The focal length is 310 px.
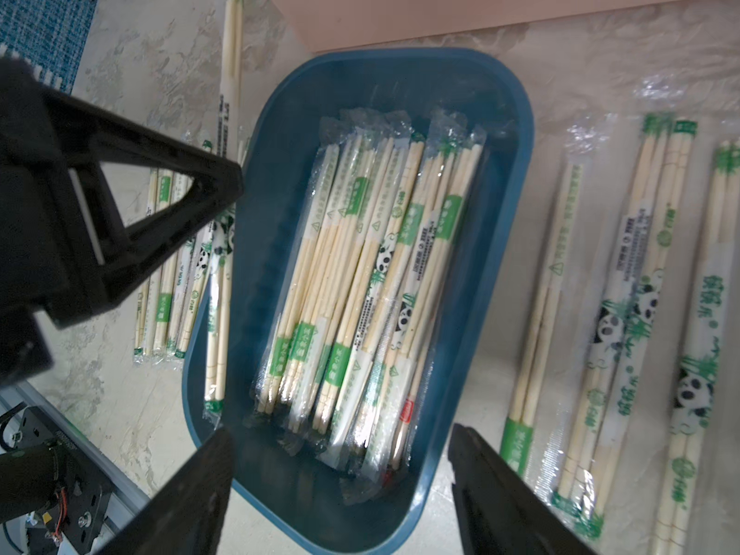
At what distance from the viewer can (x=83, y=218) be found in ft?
0.27

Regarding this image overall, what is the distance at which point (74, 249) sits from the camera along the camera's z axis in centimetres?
7.8

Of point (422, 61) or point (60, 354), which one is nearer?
point (422, 61)

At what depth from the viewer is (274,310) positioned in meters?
0.24

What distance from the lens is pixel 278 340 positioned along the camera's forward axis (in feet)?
0.75

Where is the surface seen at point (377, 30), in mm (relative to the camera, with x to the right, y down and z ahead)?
(5, -174, 237)

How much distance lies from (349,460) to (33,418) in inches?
17.33

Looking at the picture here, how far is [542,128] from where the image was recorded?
0.666 ft

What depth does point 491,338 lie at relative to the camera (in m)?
0.20

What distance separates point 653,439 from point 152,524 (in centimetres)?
21.3

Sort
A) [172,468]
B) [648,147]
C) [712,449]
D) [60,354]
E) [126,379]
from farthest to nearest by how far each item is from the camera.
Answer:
1. [60,354]
2. [126,379]
3. [172,468]
4. [648,147]
5. [712,449]

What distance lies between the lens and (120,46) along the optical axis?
1.357ft

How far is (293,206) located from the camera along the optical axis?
24.1 cm

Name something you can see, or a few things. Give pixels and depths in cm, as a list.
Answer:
- paired disposable chopsticks (365, 269): 22.2 cm

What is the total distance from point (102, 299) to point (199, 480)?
0.181ft

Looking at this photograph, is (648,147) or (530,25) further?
(530,25)

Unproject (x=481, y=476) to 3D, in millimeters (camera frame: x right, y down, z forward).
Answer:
(28, 48, 84)

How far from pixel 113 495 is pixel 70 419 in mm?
117
